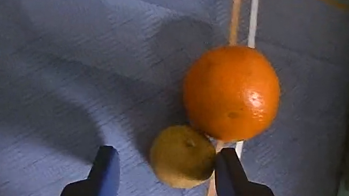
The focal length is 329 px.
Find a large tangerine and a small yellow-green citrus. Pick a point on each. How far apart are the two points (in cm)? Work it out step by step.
Large tangerine: at (231, 93), depth ≈ 11.8 cm
Small yellow-green citrus: at (181, 156), depth ≈ 12.0 cm
Difference in the image plane ≈ 3.0 cm
Depth difference = 12.0 − 11.8 = 0.2 cm
Distance = √(difference in the image plane² + depth difference²) = √(3.0² + 0.2²) = 3.0 cm
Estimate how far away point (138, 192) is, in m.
0.14
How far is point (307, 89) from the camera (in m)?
0.16
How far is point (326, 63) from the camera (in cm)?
16.3
